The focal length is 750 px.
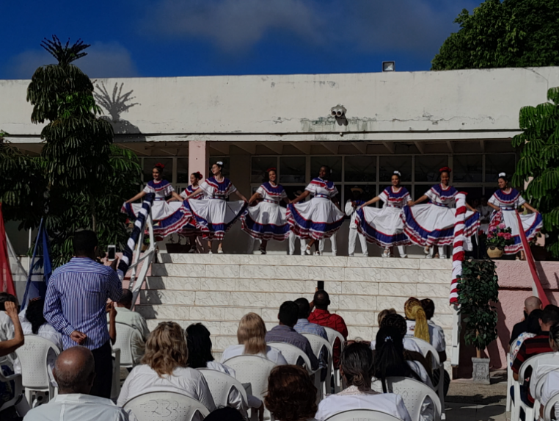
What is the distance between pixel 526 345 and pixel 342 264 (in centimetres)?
596

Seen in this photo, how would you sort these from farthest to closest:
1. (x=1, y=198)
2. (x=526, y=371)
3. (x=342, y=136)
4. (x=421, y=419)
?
(x=342, y=136) → (x=1, y=198) → (x=526, y=371) → (x=421, y=419)

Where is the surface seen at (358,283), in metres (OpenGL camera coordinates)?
(1.14, -1.05, -10.88)

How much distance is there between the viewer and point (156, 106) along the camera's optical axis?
1556cm

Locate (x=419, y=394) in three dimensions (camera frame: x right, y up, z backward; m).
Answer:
(0.80, -1.04, -4.26)

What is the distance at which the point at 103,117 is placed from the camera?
15.7m

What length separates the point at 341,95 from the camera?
14984mm

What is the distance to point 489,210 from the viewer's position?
15586 mm

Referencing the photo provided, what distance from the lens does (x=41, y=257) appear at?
8789 mm

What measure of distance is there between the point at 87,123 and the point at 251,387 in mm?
9580

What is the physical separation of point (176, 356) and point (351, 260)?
7.69 metres

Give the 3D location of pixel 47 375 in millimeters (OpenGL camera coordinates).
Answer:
(-1763, -1254, -5711)

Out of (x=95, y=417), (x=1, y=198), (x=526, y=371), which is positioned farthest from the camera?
(x=1, y=198)

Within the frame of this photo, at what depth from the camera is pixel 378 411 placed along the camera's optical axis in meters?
3.27

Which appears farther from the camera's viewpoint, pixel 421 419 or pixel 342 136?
pixel 342 136

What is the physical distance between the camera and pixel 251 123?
50.1ft

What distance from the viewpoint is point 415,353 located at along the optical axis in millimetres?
5223

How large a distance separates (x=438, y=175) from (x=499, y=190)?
14.2 ft

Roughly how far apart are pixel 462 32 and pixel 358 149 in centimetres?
1132

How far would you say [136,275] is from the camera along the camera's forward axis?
11641mm

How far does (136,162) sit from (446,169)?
259 inches

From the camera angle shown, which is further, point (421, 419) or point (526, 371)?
point (526, 371)

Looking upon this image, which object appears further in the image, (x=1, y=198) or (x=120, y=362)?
(x=1, y=198)
